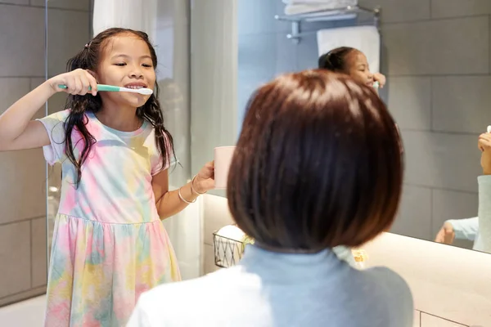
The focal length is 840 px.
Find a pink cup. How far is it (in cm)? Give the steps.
Location: (222, 165)
Edge pixels: (219, 189), (225, 146)
Size in pixels = √((225 - 219)² + (189 - 146)²) = 43 px
Physical size ≈ 7.7 cm
Depth = focal length · physical size / size in pixels = 840 · 7.7 / 43 = 150.4 cm
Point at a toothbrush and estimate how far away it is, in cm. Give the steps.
Location: (119, 89)
Edge pixels: (58, 85), (152, 91)
Size in pixels = √((152 - 58)² + (91 - 85)²) = 94 px
Physical size ≈ 16.4 cm
Depth = focal length · physical size / size in pixels = 840 · 16.4 / 94 = 146.6 cm
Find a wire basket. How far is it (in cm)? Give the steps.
Location: (228, 249)
Edge pixels: (214, 254), (253, 241)
Size in pixels = √((253 - 214)² + (254 - 241)²) = 41 px
Physical size ≈ 8.7 cm
Depth = focal length · physical size / size in pixels = 840 · 8.7 / 41 = 178.2 cm
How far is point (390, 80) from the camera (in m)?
1.56
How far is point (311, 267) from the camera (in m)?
1.00
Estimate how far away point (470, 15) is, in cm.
145.5
